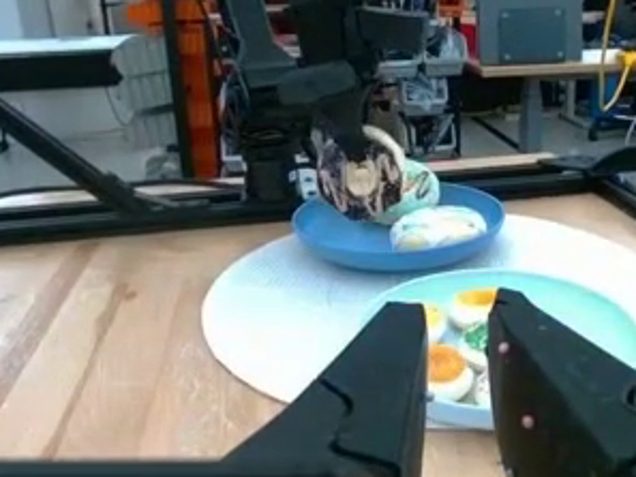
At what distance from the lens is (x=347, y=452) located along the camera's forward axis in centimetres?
6.0

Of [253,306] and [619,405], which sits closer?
[619,405]

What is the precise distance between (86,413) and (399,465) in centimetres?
41.7

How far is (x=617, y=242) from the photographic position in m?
0.617

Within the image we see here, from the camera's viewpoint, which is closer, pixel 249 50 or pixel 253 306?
pixel 253 306

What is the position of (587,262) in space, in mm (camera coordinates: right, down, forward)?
(232, 20, 578)

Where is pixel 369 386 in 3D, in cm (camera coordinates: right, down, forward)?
(0.6, 1.5, 7.3)

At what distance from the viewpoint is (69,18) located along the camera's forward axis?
4833mm

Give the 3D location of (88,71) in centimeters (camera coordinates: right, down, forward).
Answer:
(-115.7, -85.4, 360.9)

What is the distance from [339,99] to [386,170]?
0.081m

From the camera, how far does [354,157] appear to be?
61.2cm

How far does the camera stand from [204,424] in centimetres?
41.8

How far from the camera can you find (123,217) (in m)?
0.732

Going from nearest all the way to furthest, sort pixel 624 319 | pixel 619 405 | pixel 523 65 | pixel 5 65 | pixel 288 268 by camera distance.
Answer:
pixel 619 405, pixel 624 319, pixel 288 268, pixel 523 65, pixel 5 65

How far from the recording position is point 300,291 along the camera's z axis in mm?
568

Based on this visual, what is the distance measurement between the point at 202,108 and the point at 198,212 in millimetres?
1879

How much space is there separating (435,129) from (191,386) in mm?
1999

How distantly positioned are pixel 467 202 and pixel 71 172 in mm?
393

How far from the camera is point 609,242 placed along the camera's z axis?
614 mm

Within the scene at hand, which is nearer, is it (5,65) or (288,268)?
(288,268)

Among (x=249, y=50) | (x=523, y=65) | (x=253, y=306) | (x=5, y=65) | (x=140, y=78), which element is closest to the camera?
(x=253, y=306)

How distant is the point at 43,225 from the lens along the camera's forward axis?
730 mm

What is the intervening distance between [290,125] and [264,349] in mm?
309
